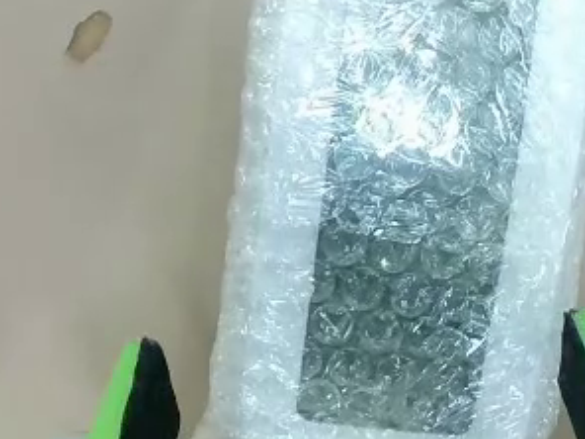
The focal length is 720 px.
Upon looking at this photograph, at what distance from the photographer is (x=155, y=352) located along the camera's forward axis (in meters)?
0.138

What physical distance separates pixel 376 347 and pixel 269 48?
69 mm

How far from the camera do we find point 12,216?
0.691ft

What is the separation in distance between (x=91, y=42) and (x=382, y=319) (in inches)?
4.52

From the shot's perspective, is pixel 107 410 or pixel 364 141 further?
pixel 364 141

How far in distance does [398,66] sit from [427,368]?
0.067 meters

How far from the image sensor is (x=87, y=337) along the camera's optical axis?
21.7cm

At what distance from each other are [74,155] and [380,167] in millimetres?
101

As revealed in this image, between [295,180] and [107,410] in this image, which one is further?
[295,180]

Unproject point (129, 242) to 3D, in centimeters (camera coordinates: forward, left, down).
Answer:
(20.9, 4.8, 0.7)

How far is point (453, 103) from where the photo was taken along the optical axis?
5.72 inches

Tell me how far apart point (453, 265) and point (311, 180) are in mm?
36

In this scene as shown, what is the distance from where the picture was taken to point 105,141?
203 millimetres

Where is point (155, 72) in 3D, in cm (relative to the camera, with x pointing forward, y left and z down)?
(19.8, 3.9, -4.1)

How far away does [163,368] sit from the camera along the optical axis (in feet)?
0.459

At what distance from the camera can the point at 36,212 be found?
0.210 metres

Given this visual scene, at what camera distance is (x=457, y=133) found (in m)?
0.146

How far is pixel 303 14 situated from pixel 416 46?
0.080 feet

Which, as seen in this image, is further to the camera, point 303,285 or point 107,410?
point 303,285

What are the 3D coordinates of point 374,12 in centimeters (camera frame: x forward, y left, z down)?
(14.2, -1.7, -4.2)

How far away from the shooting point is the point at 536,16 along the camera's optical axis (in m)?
0.140
